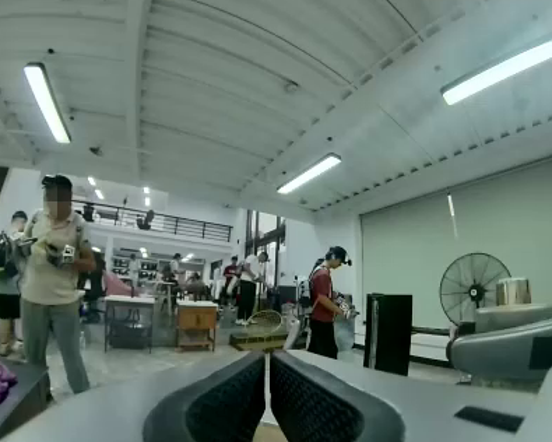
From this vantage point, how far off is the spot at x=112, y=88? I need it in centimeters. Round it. About 160 centimeters from the camera.
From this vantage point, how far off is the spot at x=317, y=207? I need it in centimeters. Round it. About 474 centimeters from the camera.
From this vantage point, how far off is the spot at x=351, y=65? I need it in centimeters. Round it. About 155 centimeters from the camera.
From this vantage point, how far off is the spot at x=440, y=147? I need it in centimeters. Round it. About 238 centimeters from the camera.
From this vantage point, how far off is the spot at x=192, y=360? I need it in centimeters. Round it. About 232 centimeters from the camera.
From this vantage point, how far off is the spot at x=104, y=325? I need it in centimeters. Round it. About 232 centimeters from the camera.
